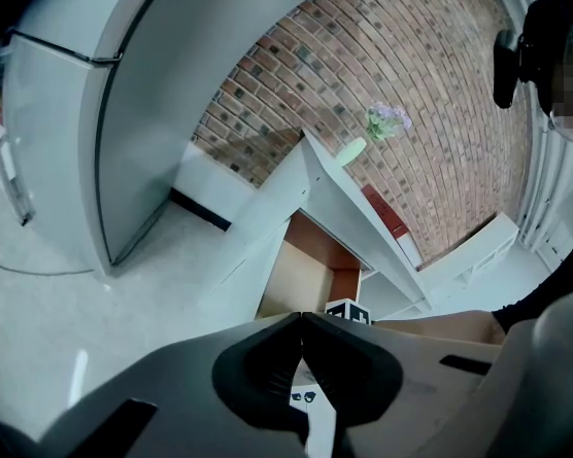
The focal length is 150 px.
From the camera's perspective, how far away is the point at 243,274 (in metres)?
0.335

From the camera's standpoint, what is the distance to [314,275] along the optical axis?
45.5 cm

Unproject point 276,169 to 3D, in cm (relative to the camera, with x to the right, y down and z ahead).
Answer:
(-4.6, -26.8, 67.5)

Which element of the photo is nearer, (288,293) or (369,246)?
(369,246)

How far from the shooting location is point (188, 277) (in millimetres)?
690

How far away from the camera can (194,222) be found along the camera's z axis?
0.887 meters

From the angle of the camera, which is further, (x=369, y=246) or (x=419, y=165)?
(x=419, y=165)

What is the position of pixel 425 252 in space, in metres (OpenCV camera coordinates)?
(1.436, 0.232, 1.249)

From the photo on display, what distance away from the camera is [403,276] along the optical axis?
407 millimetres

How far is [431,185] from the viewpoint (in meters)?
0.794

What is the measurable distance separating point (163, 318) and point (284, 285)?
609 millimetres

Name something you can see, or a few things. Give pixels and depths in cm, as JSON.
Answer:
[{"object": "drawer", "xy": [300, 280], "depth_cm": 41.5}]

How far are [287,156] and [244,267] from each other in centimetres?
49.5

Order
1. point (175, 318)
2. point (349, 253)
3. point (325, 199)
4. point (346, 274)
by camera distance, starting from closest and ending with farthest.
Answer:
point (325, 199) < point (349, 253) < point (346, 274) < point (175, 318)

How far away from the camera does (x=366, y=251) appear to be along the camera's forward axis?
0.346 meters

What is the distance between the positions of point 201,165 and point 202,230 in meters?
0.377

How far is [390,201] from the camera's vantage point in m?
0.901

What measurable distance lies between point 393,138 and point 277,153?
0.616 meters
